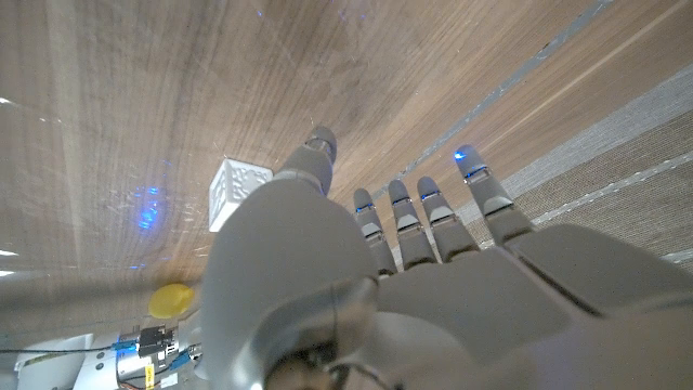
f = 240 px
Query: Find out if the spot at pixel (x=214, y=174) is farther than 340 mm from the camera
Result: no
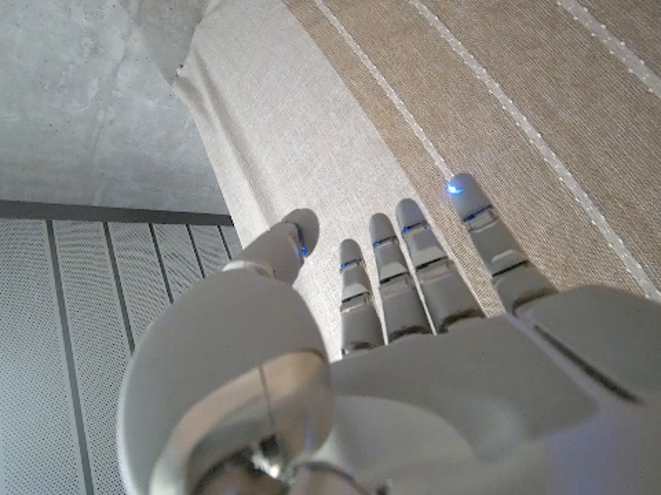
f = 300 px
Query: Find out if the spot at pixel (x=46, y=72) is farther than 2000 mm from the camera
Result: no
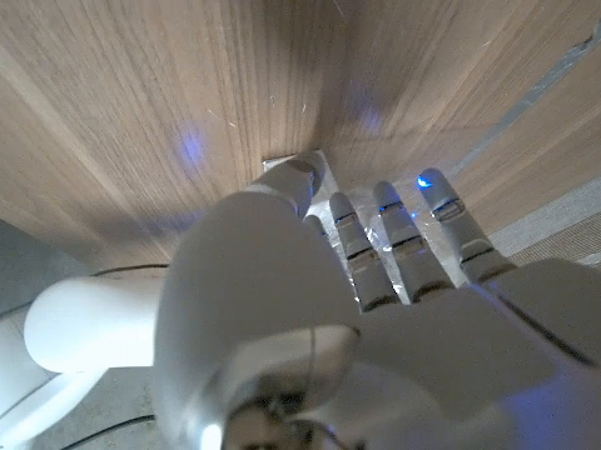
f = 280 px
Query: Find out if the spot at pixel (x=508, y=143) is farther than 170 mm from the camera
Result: yes
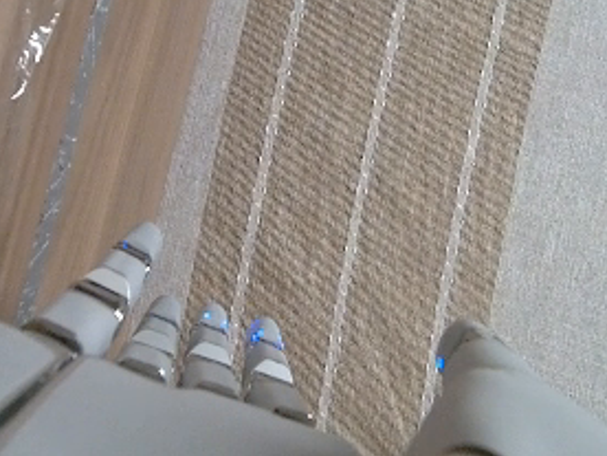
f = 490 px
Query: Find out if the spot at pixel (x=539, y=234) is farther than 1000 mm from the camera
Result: no
